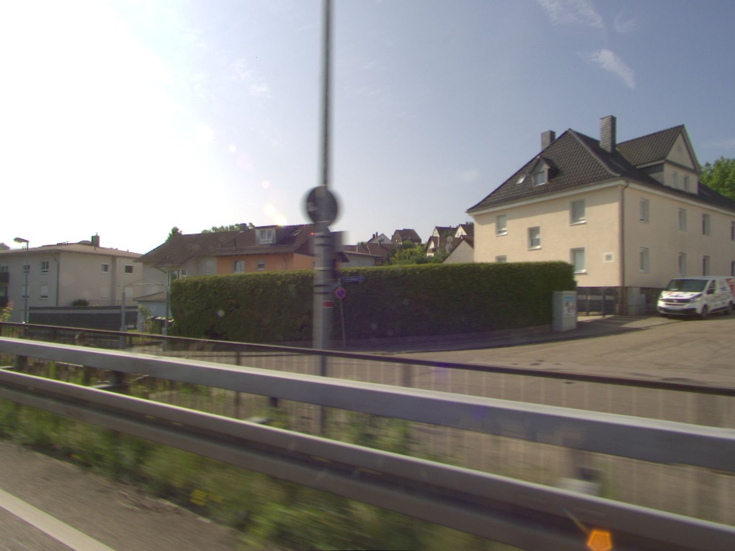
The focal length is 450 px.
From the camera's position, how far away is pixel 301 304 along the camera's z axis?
19451mm

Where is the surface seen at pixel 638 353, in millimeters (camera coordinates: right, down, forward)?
(7706, 2136, 12931)

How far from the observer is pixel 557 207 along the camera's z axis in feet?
90.1

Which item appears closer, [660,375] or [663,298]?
[660,375]

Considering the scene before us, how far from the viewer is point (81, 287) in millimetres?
49818

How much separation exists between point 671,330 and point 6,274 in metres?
63.6

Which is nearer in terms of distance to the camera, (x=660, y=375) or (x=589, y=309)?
(x=660, y=375)

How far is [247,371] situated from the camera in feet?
46.0

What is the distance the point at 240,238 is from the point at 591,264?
31002 mm

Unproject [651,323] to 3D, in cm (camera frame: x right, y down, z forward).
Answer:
(1338, 216, 2149)

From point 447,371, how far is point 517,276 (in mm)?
8881

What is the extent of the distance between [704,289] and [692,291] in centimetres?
52

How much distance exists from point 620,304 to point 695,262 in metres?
9.25

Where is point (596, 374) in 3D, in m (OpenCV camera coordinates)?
(5.19, 2.16, 10.27)

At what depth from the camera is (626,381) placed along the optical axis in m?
9.39

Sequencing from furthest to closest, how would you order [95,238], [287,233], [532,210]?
[95,238] > [287,233] > [532,210]

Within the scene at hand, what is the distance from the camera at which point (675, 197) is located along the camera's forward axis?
27.4 metres

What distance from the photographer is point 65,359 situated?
15.0 ft

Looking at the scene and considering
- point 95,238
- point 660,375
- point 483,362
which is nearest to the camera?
point 660,375

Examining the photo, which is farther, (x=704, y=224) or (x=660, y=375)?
(x=704, y=224)

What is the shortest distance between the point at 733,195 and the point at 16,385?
55.6m

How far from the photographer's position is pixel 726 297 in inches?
906

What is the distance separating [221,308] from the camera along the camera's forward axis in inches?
818
